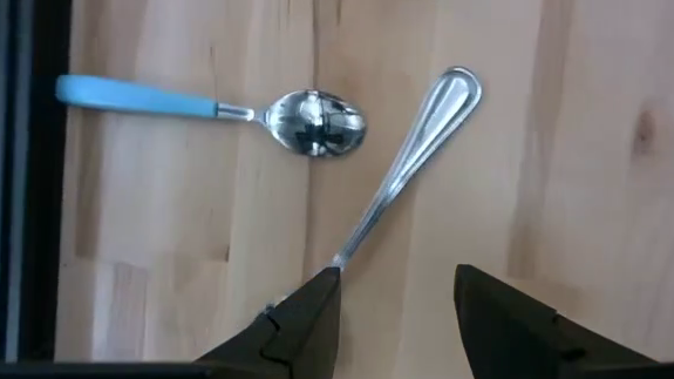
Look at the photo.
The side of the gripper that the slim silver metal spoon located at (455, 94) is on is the right.
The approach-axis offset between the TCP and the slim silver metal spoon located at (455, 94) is 0.08m.
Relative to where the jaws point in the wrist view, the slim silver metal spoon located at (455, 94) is 0.05m up.
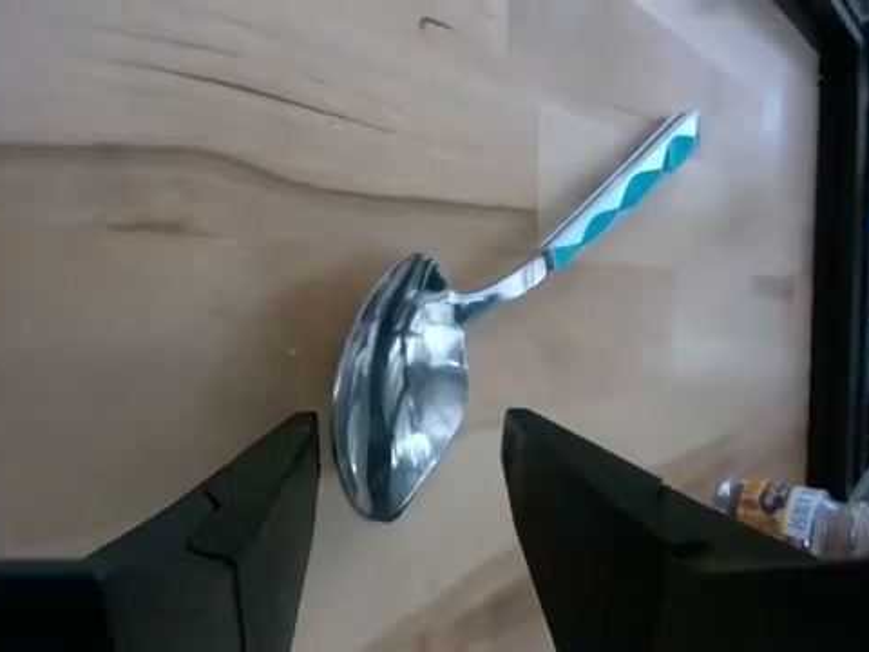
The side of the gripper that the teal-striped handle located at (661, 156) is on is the right.
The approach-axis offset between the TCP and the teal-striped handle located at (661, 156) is 0.10m.
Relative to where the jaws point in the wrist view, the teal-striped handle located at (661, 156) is 0.04m up.
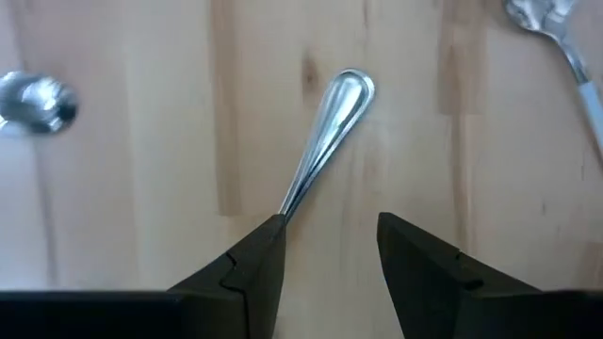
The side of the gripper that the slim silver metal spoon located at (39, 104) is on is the left.
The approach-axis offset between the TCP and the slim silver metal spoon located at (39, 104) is 0.06m.
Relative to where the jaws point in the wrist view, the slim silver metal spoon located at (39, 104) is 0.04m up.
